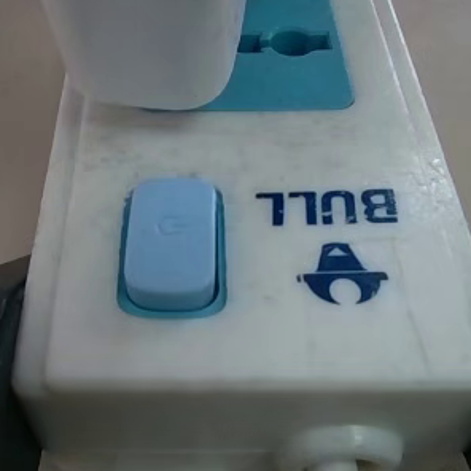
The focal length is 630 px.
> If the picture were gradually cropped from its left side, which of the power strip or the pale blue end switch would survive longer?
[A] the pale blue end switch
[B] the power strip
[B]
> With only rightward moves allowed in the camera's view, which of the power strip or the pale blue end switch should be moved to close the gap between them?
[A] the pale blue end switch
[B] the power strip
[A]
> Scanning this photo from top to bottom, which do you reach first, the pale blue end switch or the power strip?
[A] the pale blue end switch
[B] the power strip
[A]
